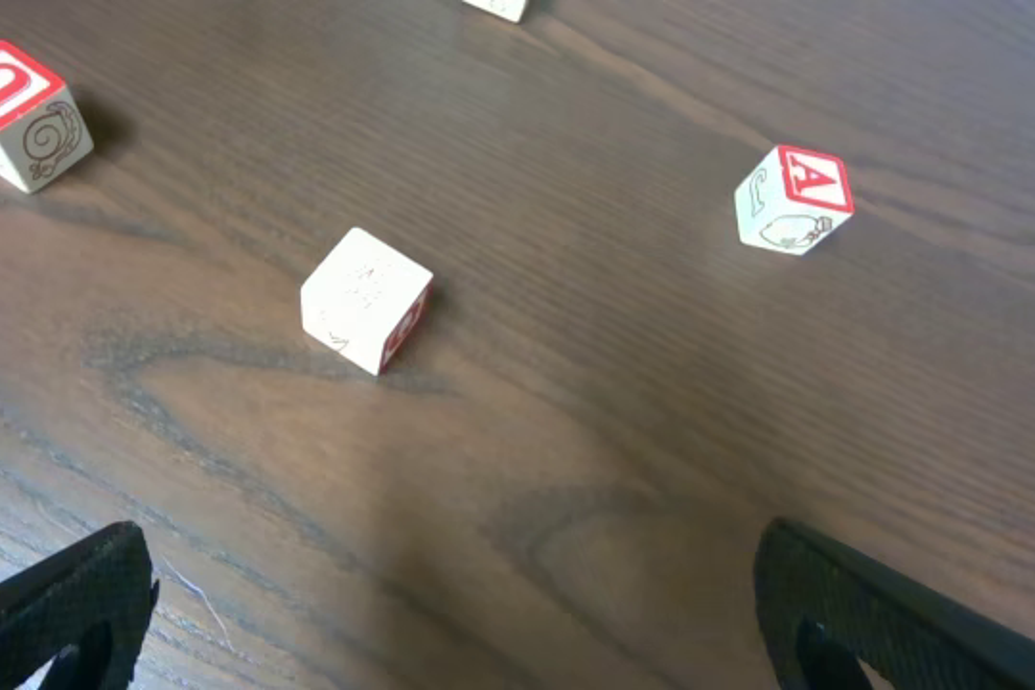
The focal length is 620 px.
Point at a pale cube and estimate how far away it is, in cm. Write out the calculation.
Position in the image: (790, 198)
Edge pixels: (785, 252), (805, 151)
Size in the image = √((805 - 785)² + (252 - 151)²) = 103 px
Real size ≈ 4.1 cm
Depth = focal length × real size / size in the image = 620 × 4.1 / 103 = 24.7 cm
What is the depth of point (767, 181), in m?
0.253
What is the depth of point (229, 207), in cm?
22.6
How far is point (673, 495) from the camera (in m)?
0.208
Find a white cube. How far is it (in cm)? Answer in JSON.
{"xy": [2, 102], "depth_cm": 19.4}
